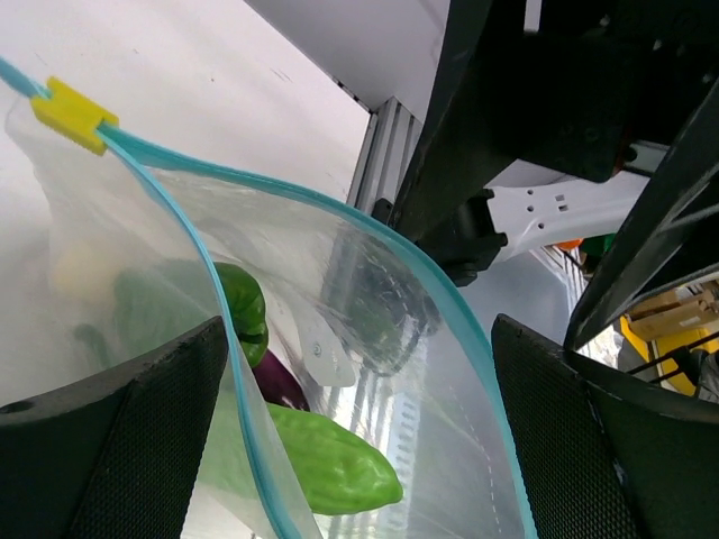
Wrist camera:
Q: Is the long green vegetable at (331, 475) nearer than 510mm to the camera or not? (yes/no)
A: Yes
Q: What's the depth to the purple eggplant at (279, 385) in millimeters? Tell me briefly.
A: Approximately 322mm.
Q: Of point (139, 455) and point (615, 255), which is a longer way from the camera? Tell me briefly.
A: Probably point (615, 255).
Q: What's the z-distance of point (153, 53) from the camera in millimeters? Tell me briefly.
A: Looks like 401mm.
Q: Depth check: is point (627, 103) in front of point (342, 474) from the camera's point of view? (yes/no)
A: Yes
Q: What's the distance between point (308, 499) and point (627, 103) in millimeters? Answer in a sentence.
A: They're about 239mm apart.
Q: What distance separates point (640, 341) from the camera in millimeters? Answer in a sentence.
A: It's 3373mm away.
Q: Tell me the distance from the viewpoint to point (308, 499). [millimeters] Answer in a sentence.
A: The depth is 242mm.
